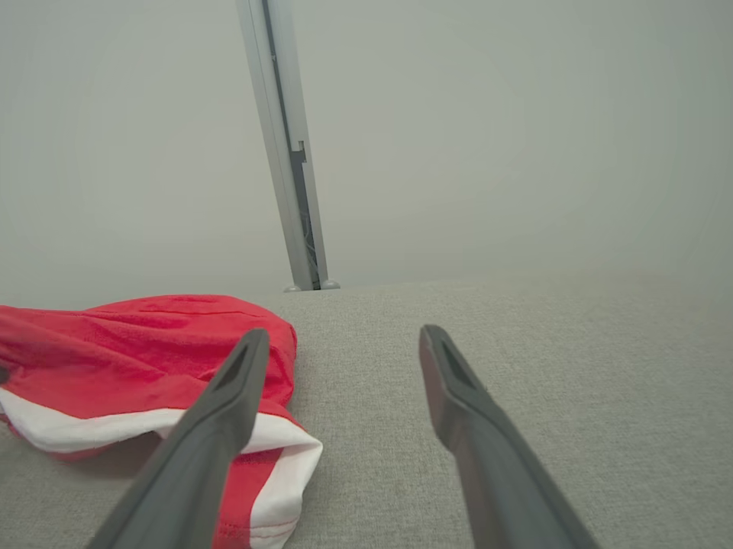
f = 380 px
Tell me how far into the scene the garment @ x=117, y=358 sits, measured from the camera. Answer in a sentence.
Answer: From the viewpoint of this photo, the garment @ x=117, y=358 is 22.1 cm away.
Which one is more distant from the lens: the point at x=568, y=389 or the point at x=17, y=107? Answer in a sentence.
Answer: Ranking the point at x=568, y=389 and the point at x=17, y=107 by depth, the farther comes out as the point at x=17, y=107.
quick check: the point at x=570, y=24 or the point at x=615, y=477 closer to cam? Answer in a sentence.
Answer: Between the point at x=570, y=24 and the point at x=615, y=477, the one closer to the camera is the point at x=615, y=477.
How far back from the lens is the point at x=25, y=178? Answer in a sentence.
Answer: The distance between the lens and the point at x=25, y=178 is 61.9 cm.
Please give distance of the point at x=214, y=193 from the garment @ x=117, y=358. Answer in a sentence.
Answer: The garment @ x=117, y=358 lies at a distance from the point at x=214, y=193 of about 48.2 cm.
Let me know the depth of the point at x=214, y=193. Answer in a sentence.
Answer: The distance from the camera to the point at x=214, y=193 is 64.9 cm.
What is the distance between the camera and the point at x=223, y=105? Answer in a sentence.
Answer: The camera is separated from the point at x=223, y=105 by 60.0 cm.
